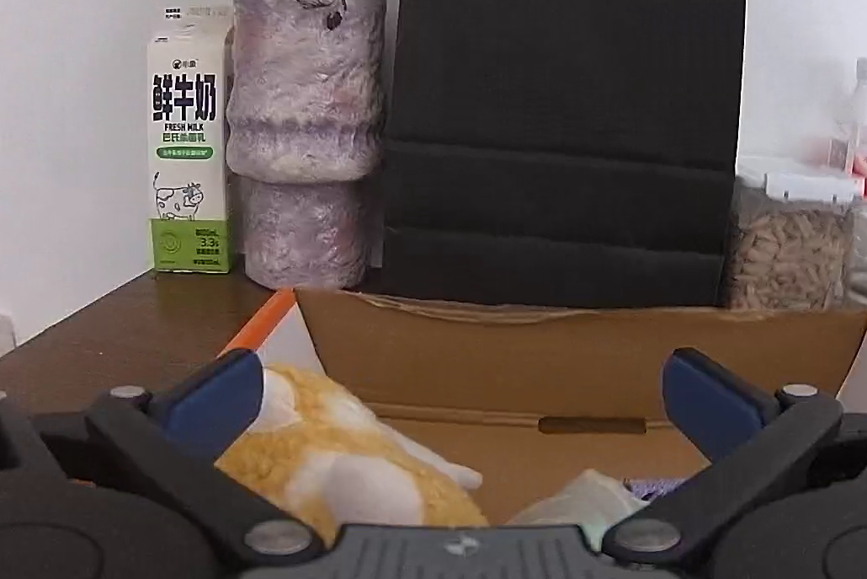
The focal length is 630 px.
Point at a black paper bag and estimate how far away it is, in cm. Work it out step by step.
Pixel: (567, 90)
Endpoints: (393, 69), (739, 113)
Size in the image = √((739 − 393)² + (113 − 69)²) = 349 px
Physical size ≈ 25.0 cm
Depth = focal length × physical size ÷ size in the image = 630 × 25.0 ÷ 349 = 45.1 cm
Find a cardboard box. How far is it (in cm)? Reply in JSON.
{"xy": [580, 339], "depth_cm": 30.7}
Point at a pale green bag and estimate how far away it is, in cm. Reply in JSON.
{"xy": [576, 503], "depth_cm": 17.1}
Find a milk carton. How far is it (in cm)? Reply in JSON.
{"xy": [186, 149], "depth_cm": 49.5}
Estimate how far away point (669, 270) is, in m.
0.44
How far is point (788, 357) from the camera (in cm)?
30.4
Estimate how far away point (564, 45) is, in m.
0.43
